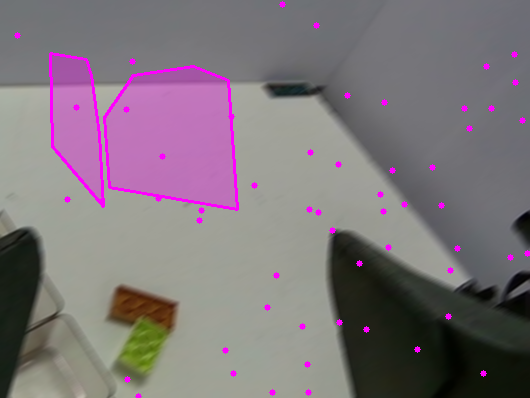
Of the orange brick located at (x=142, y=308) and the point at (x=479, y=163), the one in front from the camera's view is the orange brick located at (x=142, y=308).
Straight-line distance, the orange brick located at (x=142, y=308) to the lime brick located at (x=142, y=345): 1.9 inches.
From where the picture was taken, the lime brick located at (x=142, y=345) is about 18.3 inches away.
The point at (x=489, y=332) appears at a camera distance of 3.2 inches.
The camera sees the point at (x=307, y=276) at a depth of 25.8 inches.
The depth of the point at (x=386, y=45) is 36.6 inches.
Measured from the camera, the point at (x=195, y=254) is 23.3 inches away.
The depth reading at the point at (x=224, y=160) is 28.4 inches.
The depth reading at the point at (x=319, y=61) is 37.4 inches.
